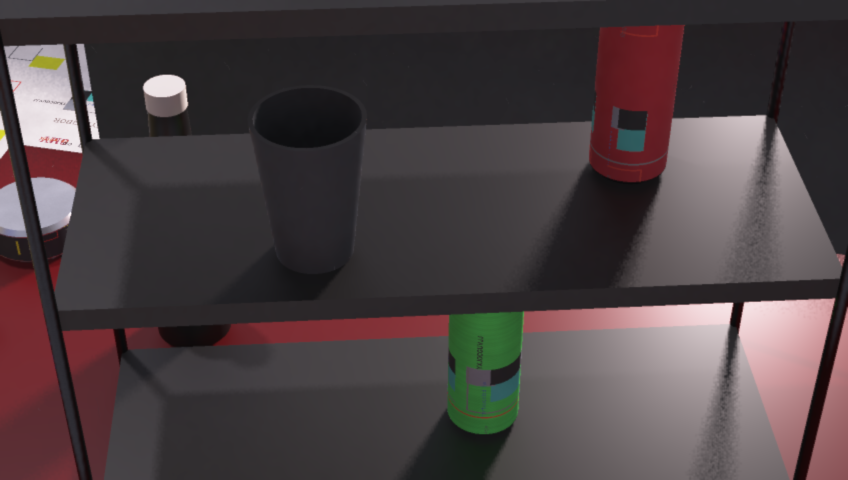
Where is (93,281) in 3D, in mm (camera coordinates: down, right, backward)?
(26, -205, -901)

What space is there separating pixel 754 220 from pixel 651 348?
225mm

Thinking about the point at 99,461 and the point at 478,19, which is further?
the point at 99,461

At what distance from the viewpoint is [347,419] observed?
3.569ft

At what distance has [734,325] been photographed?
46.03 inches

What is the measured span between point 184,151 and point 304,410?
222 mm

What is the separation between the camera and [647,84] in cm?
92.8

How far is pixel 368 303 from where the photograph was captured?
89.2 centimetres

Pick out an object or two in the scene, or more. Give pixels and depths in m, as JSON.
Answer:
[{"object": "can", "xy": [634, 101], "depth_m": 0.936}]

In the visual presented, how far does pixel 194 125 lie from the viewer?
1595 millimetres

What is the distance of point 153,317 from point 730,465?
17.19 inches

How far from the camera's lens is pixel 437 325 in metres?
1.196

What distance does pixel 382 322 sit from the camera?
1199mm

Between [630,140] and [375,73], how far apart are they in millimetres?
587

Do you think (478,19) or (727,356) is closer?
(478,19)

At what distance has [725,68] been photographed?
1.409 meters

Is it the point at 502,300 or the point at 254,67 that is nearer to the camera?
the point at 502,300

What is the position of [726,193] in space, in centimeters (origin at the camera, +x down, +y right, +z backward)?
(-3.1, 20.3, -97.4)
